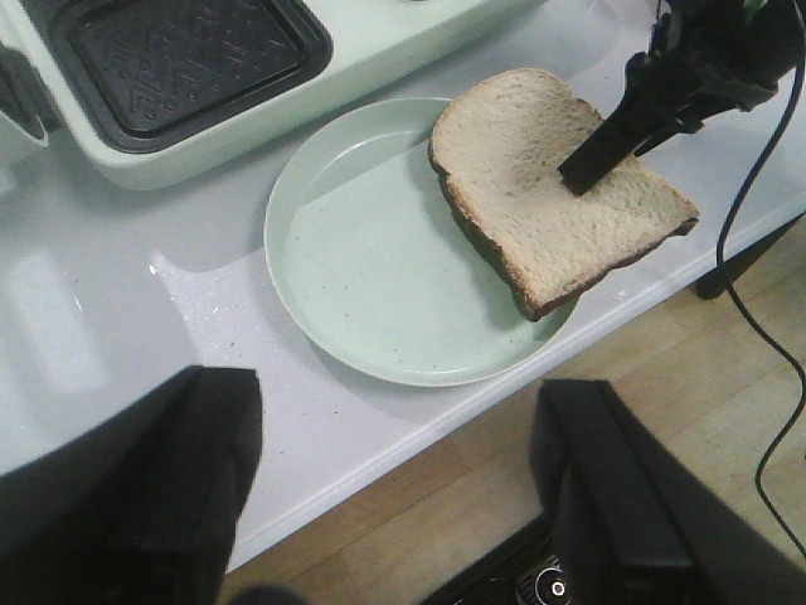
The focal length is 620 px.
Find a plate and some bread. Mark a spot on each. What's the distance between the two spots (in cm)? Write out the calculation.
Plate: pixel (375, 271), depth ≈ 35.4 cm
Bread: pixel (501, 139), depth ≈ 35.8 cm
Gap in the image plane ≈ 10.6 cm
Depth gap = 35.8 - 35.4 = 0.4 cm
Total distance = √(gap in the image plane² + depth gap²) = √(10.6² + 0.4²) = 10.6 cm
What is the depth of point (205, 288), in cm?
35.0
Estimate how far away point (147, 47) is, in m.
0.351
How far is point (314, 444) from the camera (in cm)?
31.6
